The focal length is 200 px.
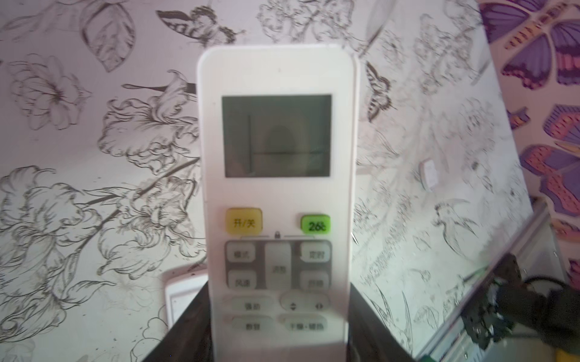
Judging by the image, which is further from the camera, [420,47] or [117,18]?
[420,47]

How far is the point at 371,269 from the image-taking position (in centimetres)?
31.9

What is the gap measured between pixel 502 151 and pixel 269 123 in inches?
25.59

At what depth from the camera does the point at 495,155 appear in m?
0.45

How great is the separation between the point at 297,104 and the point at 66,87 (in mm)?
251

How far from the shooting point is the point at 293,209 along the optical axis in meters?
0.07

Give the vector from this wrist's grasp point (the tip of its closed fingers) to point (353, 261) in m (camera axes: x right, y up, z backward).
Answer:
(0.115, -0.069, -0.214)

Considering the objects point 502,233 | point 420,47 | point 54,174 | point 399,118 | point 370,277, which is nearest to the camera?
point 54,174

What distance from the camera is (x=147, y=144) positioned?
8.56 inches

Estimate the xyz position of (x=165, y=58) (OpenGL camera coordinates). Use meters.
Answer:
(-0.125, 0.122, -0.225)

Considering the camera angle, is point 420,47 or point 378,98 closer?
point 378,98

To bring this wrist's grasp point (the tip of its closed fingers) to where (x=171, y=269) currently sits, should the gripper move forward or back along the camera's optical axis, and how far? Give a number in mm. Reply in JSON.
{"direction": "forward", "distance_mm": 128}

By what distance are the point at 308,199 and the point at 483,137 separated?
0.57m

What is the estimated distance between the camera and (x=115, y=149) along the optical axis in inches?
8.15

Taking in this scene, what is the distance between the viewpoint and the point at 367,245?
0.32 meters

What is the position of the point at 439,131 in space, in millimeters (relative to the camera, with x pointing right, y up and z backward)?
(307, 81, -387)

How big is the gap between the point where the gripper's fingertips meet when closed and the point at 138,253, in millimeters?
187

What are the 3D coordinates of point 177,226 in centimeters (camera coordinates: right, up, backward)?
(-11.1, -5.1, -22.5)

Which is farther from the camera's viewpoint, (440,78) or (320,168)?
(440,78)

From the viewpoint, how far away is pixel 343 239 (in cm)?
7.4

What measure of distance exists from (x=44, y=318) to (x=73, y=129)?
0.17 m

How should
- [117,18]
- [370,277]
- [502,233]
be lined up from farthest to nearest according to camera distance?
[502,233], [370,277], [117,18]

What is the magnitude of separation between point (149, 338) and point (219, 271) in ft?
0.71

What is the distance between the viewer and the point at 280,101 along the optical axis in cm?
6.7

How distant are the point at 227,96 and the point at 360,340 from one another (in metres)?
0.09

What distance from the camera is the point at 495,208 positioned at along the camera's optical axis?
0.45 meters

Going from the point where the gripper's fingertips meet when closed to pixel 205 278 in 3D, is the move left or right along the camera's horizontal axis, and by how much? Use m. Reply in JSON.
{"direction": "left", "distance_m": 0.077}
